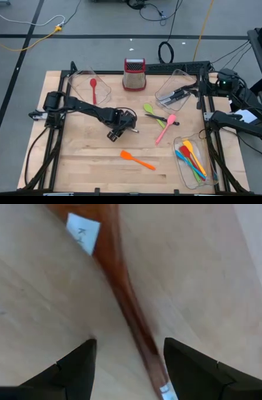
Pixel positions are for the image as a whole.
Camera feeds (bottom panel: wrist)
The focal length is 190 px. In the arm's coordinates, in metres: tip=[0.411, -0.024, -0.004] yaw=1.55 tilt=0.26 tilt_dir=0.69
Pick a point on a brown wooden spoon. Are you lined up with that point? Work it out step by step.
Brown wooden spoon: at (120, 281)
Going straight down, the gripper lands at: (127, 344)
Gap right in the picture ≈ -0.005 m
Gap up in the picture ≈ 0.040 m
Picture right, in the arm's axes = (cos(yaw), sin(yaw)) = (cos(1.55), sin(1.55)) = (0.021, 1.000)
Picture up, in the arm's axes = (-sin(yaw), cos(yaw)) = (-1.000, 0.021)
Move = gap right × picture right + gap up × picture up = -0.005 × (0.021, 1.000) + 0.040 × (-1.000, 0.021) = (-0.040, -0.004) m
Target = tip + move = (0.411, -0.024) + (-0.040, -0.004) = (0.371, -0.028) m
Distance to move = √((-0.040)² + (-0.004)²) = 0.040 m
Lined up (within 0.02 m)? 0.040 ≥ 0.02, so no
